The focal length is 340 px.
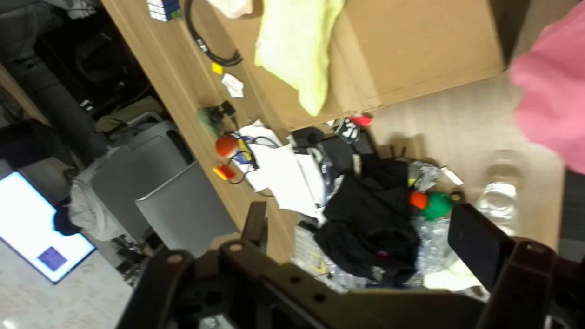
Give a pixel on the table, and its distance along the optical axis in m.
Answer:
(462,123), 0.725 m

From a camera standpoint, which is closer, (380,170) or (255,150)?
(380,170)

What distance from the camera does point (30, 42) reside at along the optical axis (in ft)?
8.698

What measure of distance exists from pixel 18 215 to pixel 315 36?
2993 millimetres

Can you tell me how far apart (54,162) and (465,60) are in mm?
3193

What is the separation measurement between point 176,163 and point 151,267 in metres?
1.635

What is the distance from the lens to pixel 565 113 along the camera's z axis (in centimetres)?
29.8

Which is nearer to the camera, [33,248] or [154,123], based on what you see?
[154,123]

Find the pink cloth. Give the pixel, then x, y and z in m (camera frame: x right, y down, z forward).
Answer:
(554,95), at (0.230, -0.061, 0.298)

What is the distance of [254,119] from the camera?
109.6cm

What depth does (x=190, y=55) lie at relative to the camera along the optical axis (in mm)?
1071

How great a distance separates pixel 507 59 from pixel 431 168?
47.3cm

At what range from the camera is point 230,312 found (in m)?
0.114

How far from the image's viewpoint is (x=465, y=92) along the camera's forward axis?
2.232 feet

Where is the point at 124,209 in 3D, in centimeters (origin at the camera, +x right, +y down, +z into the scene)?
(-73.2, 19.8, 149.6)

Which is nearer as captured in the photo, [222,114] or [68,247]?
[222,114]

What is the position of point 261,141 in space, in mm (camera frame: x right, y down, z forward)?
(-103, -75, 1136)

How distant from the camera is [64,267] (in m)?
2.787

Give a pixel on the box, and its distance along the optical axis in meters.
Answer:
[428,49], 0.401 meters

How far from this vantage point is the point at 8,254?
261.4 centimetres
